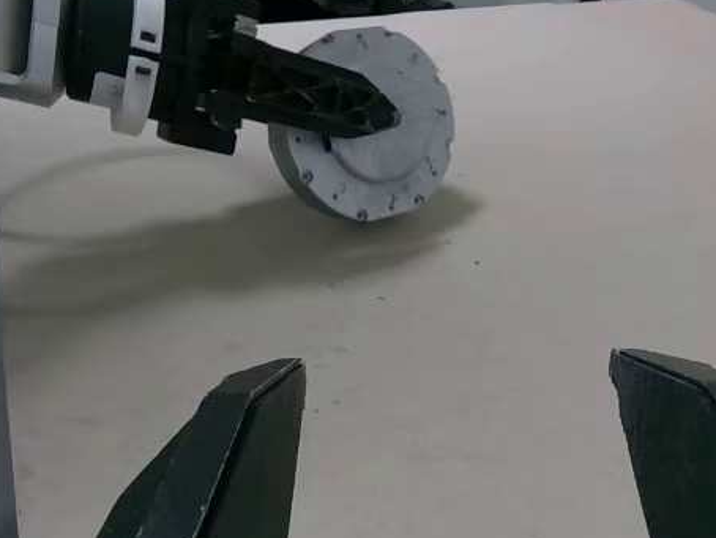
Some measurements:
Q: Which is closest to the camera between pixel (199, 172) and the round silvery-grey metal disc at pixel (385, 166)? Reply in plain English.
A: In this photo, of pixel (199, 172) and the round silvery-grey metal disc at pixel (385, 166), the one closer to the camera is the round silvery-grey metal disc at pixel (385, 166).
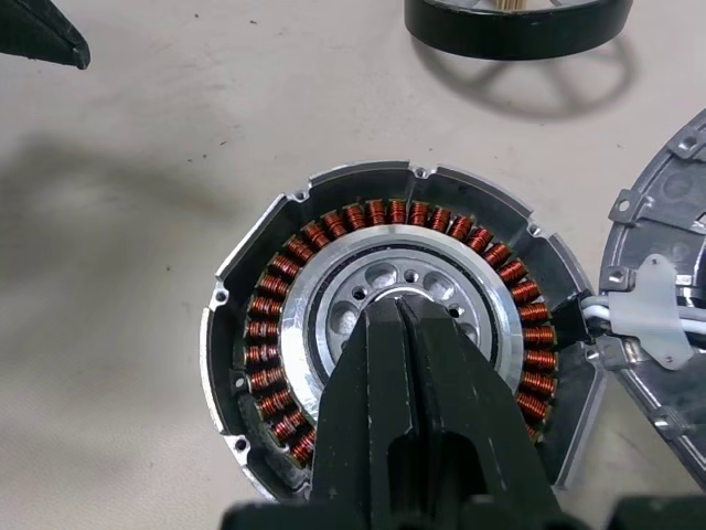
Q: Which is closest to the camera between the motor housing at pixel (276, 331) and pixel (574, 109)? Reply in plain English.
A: In this photo, of the motor housing at pixel (276, 331) and pixel (574, 109), the one closer to the camera is the motor housing at pixel (276, 331).
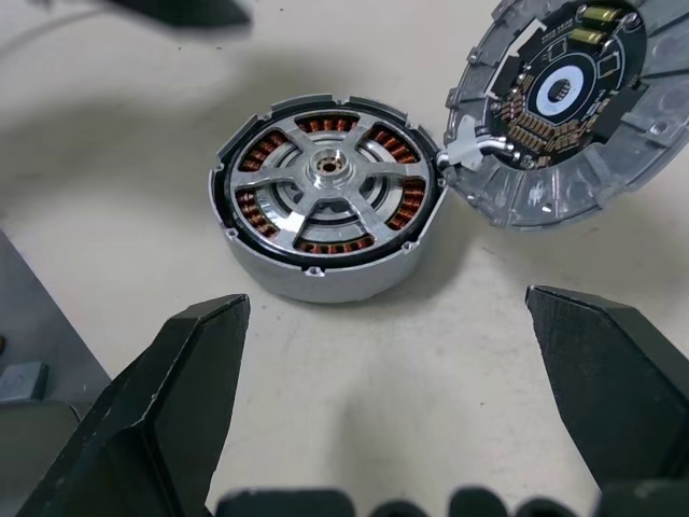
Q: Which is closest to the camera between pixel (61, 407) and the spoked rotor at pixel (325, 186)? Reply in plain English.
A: In this photo, of pixel (61, 407) and the spoked rotor at pixel (325, 186), the one closer to the camera is the spoked rotor at pixel (325, 186).
